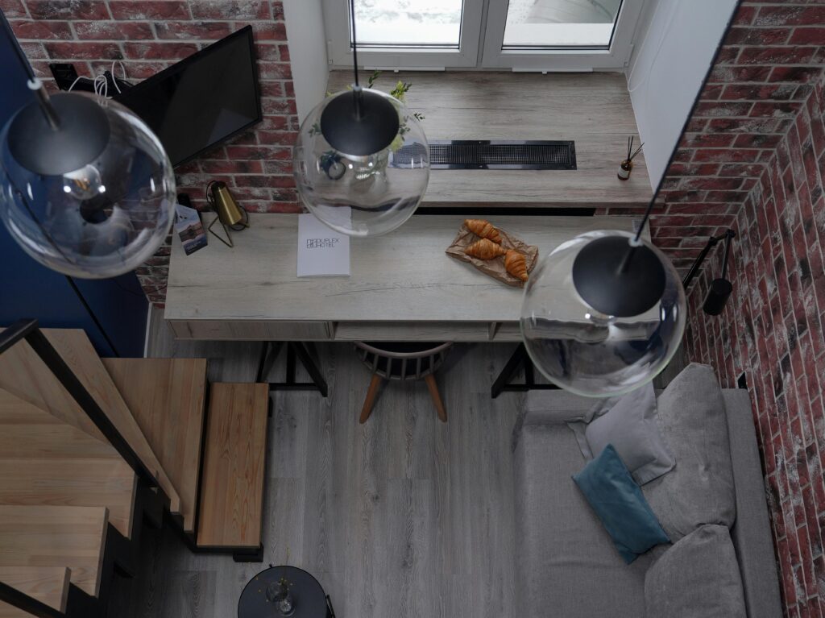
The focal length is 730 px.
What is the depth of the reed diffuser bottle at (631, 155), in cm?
320.5
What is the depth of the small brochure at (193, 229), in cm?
308.6
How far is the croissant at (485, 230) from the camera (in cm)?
311.7
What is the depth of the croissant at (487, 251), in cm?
305.1
